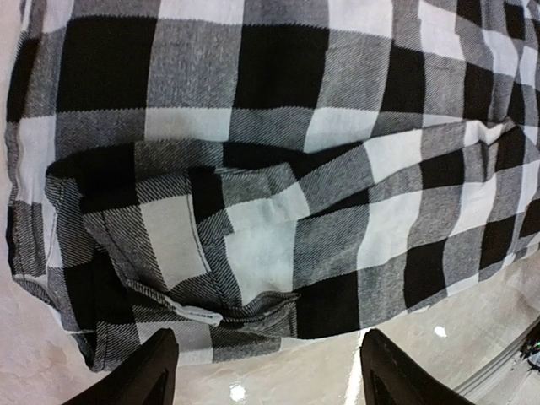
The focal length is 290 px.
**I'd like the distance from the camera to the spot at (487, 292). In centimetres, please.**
Roughly 23.9 cm from the viewpoint.

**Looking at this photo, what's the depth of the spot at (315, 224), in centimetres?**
13.1 cm from the camera.

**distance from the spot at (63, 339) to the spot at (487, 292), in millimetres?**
I get 379 mm.

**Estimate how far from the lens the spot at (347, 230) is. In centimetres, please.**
The depth is 13.6 cm.

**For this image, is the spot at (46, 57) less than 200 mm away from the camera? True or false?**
true

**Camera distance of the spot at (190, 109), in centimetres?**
I'd estimate 11.3 cm.

